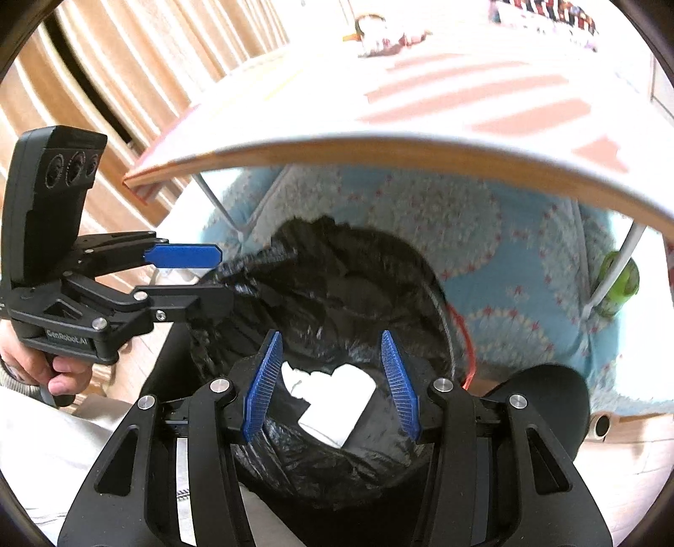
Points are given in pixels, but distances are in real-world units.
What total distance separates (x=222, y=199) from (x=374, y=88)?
0.503 metres

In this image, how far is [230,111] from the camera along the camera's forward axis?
191mm

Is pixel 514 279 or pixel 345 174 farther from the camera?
pixel 345 174

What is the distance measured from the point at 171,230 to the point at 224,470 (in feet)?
2.256

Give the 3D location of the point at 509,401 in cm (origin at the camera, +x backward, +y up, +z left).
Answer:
(-6.1, -3.9, -5.4)

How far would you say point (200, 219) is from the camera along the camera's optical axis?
0.536m

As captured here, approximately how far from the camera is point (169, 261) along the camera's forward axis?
0.160m

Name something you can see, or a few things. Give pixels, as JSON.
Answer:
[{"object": "green bottle", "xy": [617, 282]}, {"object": "roll", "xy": [341, 404]}]

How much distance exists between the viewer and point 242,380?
0.259 ft

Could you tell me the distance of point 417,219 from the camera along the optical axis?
1.115 ft

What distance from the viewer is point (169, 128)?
281mm

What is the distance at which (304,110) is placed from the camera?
0.133 meters

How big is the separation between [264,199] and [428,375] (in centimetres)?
47.1

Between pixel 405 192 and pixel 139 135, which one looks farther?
pixel 139 135

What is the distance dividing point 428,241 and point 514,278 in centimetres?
12.4

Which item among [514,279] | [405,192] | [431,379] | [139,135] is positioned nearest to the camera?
[431,379]

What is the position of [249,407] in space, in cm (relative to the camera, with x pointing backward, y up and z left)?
(-6.8, -3.9, 2.6)

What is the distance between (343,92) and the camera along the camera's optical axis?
5.10 inches
